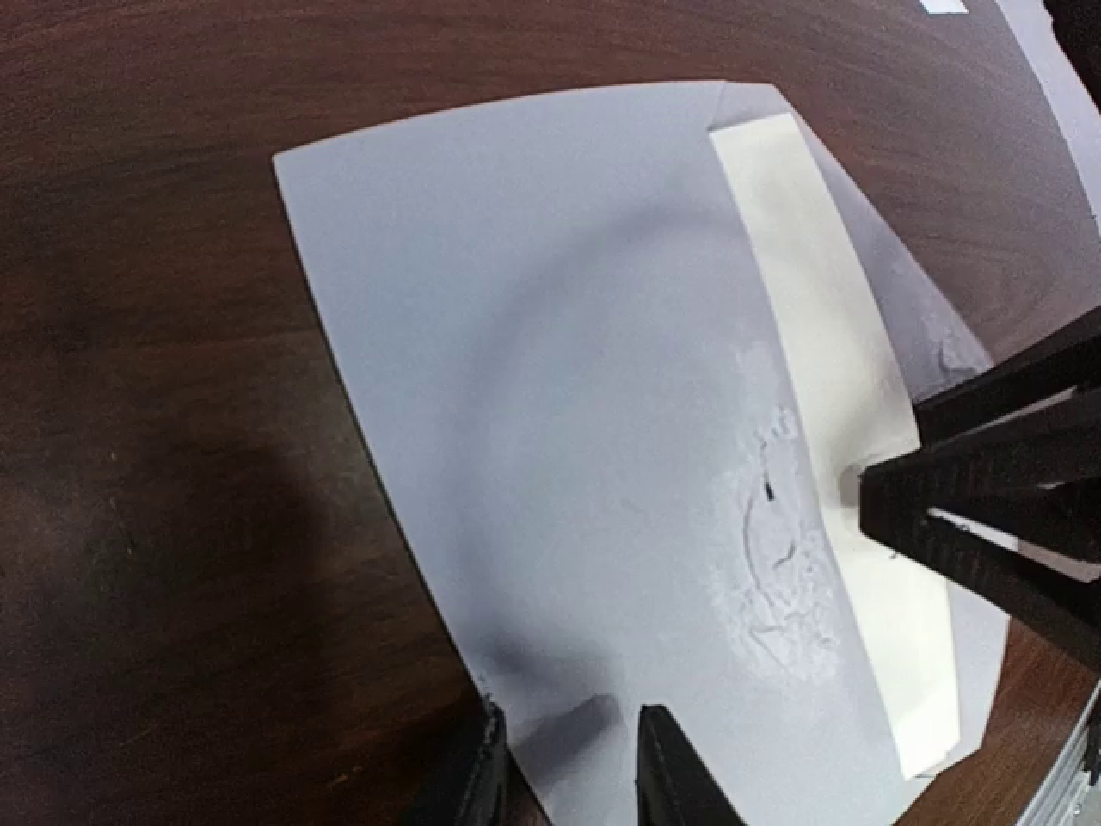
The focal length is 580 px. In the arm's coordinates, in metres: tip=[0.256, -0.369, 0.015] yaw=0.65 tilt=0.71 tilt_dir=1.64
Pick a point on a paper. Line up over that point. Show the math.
Paper: pixel (843, 369)
Spot straight below the gripper: (554, 718)
Error right in the image ≈ 0.082 m
Error up in the image ≈ 0.076 m
Image right, in the arm's axes = (cos(yaw), sin(yaw)) = (cos(0.65), sin(0.65)) = (0.796, 0.605)
Image up, in the arm's axes = (-sin(yaw), cos(yaw)) = (-0.605, 0.796)
Move = error right × image right + error up × image up = 0.082 × (0.796, 0.605) + 0.076 × (-0.605, 0.796) = (0.019, 0.110) m
Target = tip + move = (0.256, -0.369) + (0.019, 0.110) = (0.275, -0.259) m
Length of the move = √(0.019² + 0.110²) = 0.112 m
Lined up already (within 0.02 m)? 0.112 ≥ 0.02, so no
